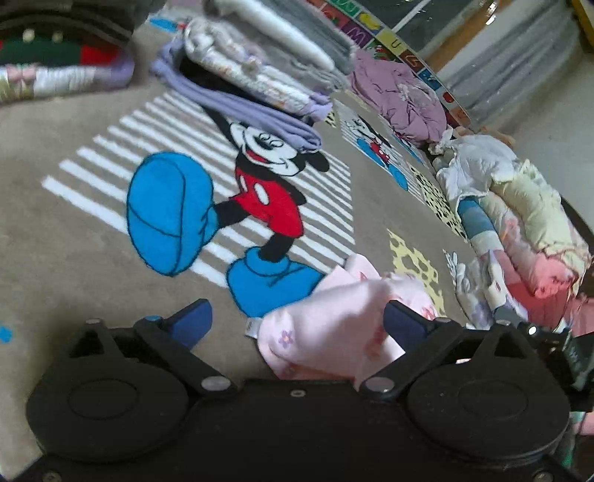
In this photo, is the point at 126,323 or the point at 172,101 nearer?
the point at 126,323

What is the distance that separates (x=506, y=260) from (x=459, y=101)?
4.149 ft

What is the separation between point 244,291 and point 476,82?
6.259 feet

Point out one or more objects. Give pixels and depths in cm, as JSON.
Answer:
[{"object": "grey cartoon-mouse carpet", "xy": [74, 241], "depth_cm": 13.1}, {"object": "pale pink printed cotton garment", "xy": [334, 326], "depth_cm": 17.0}]

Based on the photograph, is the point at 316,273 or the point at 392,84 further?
the point at 392,84

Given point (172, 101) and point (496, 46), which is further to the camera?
point (496, 46)

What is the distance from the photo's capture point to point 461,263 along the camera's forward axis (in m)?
0.617

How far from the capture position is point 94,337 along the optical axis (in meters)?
0.073

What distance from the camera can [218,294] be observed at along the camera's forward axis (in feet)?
0.594

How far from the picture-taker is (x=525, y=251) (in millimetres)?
634

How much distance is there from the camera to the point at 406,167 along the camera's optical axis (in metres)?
0.812

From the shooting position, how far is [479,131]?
1480mm

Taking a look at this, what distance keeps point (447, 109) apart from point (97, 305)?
1914 mm

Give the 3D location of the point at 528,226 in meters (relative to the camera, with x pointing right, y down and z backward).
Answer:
(0.738, -0.041, -0.655)

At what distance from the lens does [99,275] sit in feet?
0.436

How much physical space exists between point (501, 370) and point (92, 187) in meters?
0.242

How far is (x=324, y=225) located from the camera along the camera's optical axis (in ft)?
1.025

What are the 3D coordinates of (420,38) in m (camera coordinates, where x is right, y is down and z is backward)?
(0.733, -1.205, -1.209)
